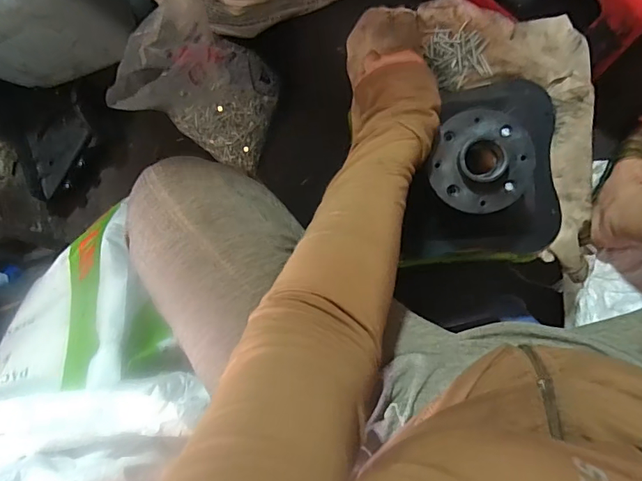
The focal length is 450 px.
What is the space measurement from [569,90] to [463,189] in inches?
6.67

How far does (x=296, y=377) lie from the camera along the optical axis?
0.250 meters

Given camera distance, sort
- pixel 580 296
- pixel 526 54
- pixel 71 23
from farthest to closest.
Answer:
1. pixel 580 296
2. pixel 71 23
3. pixel 526 54

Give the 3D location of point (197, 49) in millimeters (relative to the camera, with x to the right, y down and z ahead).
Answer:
(-159, -244, 570)

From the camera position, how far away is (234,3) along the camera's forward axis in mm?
630

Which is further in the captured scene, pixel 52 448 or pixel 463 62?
pixel 463 62

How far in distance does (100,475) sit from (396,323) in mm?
270

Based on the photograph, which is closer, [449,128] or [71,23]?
[449,128]

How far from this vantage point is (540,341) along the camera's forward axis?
1.279 feet

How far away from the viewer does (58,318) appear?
0.594 meters

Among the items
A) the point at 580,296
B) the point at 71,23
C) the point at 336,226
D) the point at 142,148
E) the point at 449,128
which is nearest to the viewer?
the point at 336,226

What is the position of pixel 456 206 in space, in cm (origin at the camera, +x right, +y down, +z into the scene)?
(12.9, -3.2, 44.4)

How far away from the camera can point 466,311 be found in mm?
685

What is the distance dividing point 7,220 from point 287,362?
726 millimetres

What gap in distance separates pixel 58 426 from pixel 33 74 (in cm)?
66.7

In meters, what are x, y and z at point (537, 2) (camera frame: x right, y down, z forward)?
(0.356, -0.394, 0.770)

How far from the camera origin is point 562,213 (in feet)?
1.645

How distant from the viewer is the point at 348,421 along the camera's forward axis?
0.827 feet

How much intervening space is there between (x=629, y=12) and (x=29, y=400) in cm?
73.0

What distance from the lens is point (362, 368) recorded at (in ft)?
0.940

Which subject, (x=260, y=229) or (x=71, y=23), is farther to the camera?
(x=71, y=23)

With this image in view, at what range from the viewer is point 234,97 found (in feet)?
2.444

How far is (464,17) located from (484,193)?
0.203 m
